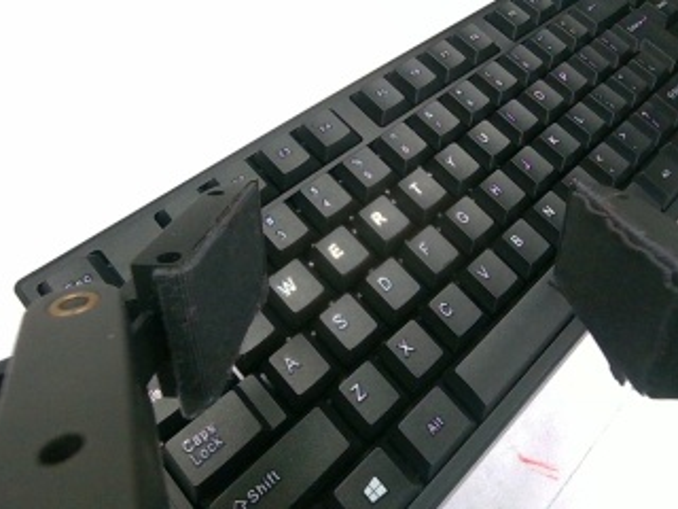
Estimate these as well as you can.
The estimated depth of the key at (435, 427) from the camera is 130 mm.
Edge to edge, the key at (435, 427) spans 20 mm.
